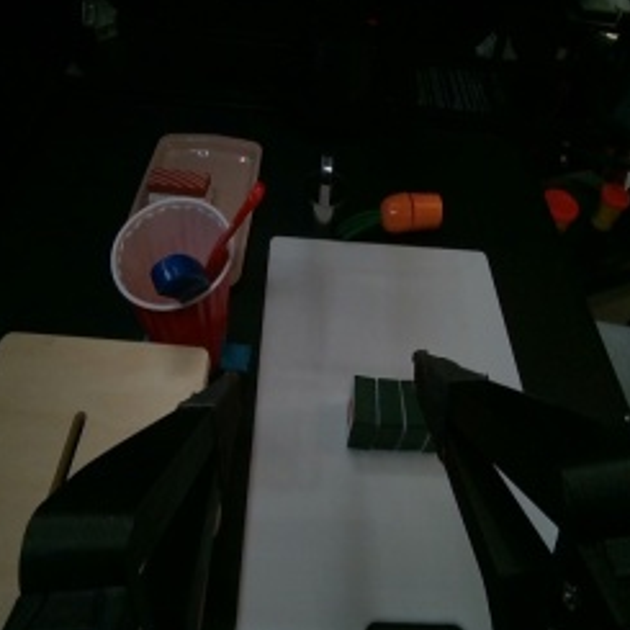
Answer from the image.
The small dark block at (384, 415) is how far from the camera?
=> about 343 mm
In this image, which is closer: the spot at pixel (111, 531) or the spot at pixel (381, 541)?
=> the spot at pixel (111, 531)
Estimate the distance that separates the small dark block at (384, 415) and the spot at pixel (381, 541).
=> about 77 mm
